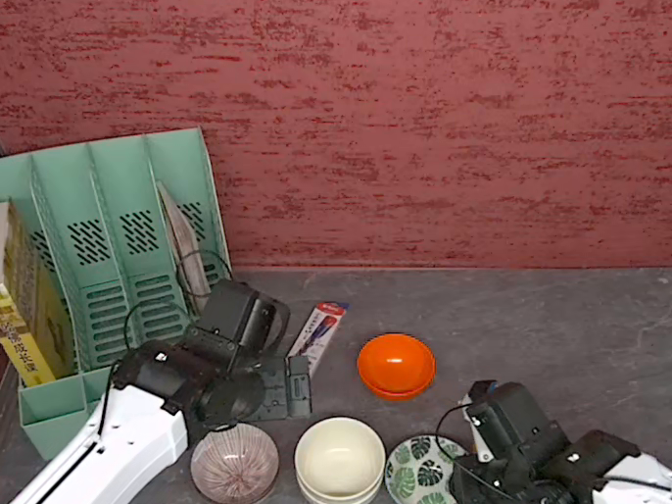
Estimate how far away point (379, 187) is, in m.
1.133
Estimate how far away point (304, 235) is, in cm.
121.7
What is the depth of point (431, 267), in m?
1.267
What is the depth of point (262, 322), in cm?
64.3
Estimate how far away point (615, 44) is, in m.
0.948
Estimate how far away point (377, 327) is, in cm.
115.4
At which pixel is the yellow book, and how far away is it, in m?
(21, 291), 0.897 m
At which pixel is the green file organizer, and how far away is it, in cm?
(122, 226), 113.9 cm
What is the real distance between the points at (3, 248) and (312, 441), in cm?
45.4
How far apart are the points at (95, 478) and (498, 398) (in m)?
0.367
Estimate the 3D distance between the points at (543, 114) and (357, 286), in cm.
40.5
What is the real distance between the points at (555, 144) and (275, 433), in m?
0.602
